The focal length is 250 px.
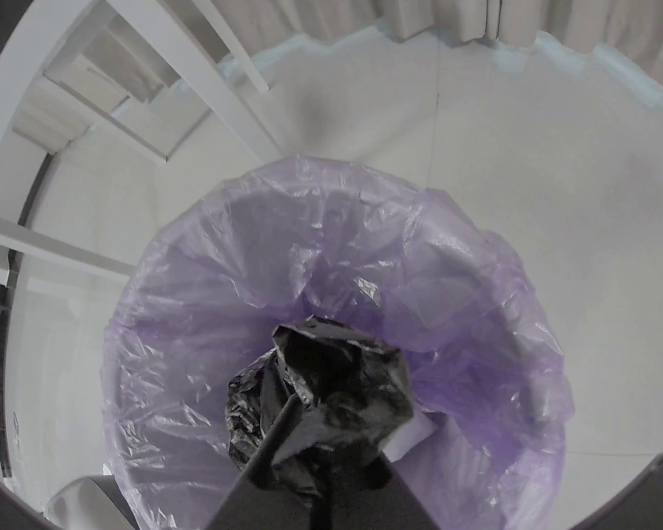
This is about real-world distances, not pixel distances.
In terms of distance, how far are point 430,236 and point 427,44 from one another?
23.12 inches

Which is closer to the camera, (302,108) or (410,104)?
(410,104)

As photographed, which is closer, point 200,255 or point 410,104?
point 200,255

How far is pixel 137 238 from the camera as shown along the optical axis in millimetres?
518

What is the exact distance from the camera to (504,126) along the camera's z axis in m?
0.325

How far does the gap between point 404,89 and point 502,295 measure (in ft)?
1.533

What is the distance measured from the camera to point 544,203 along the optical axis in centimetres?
28.1

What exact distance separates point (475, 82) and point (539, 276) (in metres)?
0.352

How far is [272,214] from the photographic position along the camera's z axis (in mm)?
122

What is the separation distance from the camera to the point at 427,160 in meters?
0.350

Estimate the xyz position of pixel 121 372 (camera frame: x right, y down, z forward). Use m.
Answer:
(-0.135, 0.070, 0.124)

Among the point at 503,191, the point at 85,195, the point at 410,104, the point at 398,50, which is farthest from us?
the point at 85,195

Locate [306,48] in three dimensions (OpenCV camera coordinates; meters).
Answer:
(-0.057, -0.558, 0.526)

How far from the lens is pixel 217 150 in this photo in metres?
0.505

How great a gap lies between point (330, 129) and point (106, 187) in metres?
0.841

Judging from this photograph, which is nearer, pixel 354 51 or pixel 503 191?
pixel 503 191

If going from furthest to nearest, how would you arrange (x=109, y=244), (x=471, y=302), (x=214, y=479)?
(x=109, y=244), (x=214, y=479), (x=471, y=302)

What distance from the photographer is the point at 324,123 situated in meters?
0.429

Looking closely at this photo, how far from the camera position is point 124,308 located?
125 millimetres

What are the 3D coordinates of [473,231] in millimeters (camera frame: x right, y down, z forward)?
(51, -12, 84)

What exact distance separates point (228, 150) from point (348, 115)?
26.4 cm

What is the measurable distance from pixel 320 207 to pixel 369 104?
0.405m

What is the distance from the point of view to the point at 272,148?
0.258 meters
